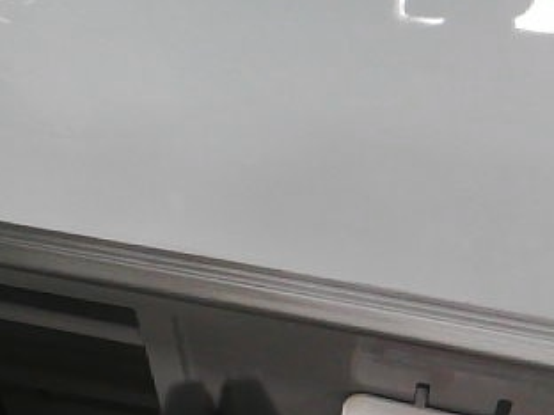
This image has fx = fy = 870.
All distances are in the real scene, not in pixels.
What is the distance between pixel [25, 188] and pixel [407, 274], measured point to point? -> Approximately 16.3 cm.
What is the distance between pixel [219, 43] and pixel [400, 96], measured point to point? -> Approximately 7.1 cm.
What is the distance between pixel [370, 263] and pixel [70, 284], measured point to point? -> Approximately 13.7 cm.
Estimate how far from the lens pixel [219, 43] is. -> Approximately 32.9 cm.
So how far away from us is pixel [542, 55] in this picture? -> Approximately 30.6 cm.
I want to know how far pixel [70, 284] is from the camera. -> Approximately 38.4 cm.
Pixel [25, 188] — depth? -> Approximately 36.4 cm.
